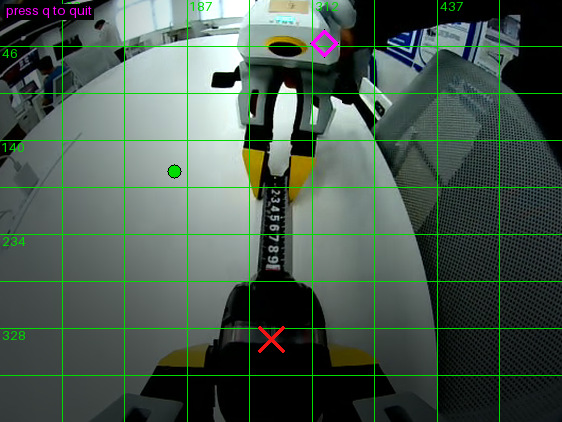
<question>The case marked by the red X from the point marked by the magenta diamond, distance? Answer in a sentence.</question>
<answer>The segment joining the case marked by the red X and the point marked by the magenta diamond has a length of 17.4cm.</answer>
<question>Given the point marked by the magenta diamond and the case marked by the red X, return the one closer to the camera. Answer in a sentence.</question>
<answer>Comparing the point marked by the magenta diamond with the case marked by the red X, the nearer to the camera is the case marked by the red X.</answer>
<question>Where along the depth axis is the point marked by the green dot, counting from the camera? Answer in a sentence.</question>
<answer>Measured from the camera, the point marked by the green dot is 24.1cm away.</answer>
